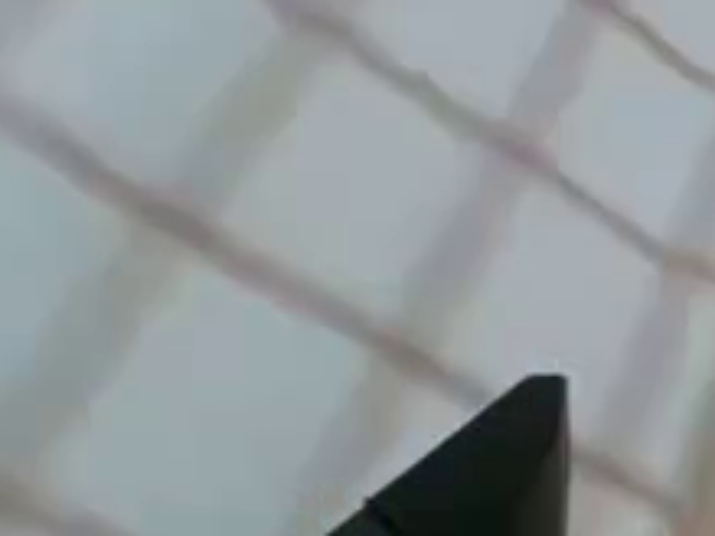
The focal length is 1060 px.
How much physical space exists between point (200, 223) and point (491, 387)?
0.247 ft

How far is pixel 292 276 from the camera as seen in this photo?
0.25 metres

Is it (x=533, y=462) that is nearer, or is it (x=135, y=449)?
(x=533, y=462)

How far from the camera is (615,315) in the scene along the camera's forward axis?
0.887ft

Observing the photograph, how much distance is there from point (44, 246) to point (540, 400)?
15.9cm

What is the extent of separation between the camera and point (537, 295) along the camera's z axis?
26.5 cm

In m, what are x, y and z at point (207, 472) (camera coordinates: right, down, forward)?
(-0.029, 0.041, 0.228)

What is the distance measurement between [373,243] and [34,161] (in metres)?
0.07

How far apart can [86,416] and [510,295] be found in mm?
99

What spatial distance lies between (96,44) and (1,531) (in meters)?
0.10

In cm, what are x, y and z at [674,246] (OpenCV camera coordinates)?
(8.8, -0.6, 28.5)

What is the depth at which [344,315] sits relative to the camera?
0.25 metres

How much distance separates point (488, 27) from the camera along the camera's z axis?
0.953 ft

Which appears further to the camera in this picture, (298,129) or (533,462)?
(298,129)

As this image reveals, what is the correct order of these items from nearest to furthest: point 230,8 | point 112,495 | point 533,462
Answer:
point 533,462 → point 112,495 → point 230,8

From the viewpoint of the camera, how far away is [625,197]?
28.5 centimetres

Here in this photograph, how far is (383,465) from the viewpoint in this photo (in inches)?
9.39

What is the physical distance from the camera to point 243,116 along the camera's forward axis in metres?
0.26

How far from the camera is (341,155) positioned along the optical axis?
262 millimetres

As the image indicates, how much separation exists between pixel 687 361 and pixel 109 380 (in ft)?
0.47

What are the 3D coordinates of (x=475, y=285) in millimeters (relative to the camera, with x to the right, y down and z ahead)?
(29, 4, 261)

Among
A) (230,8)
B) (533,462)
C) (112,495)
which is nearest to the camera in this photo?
(533,462)

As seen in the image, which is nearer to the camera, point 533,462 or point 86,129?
point 533,462
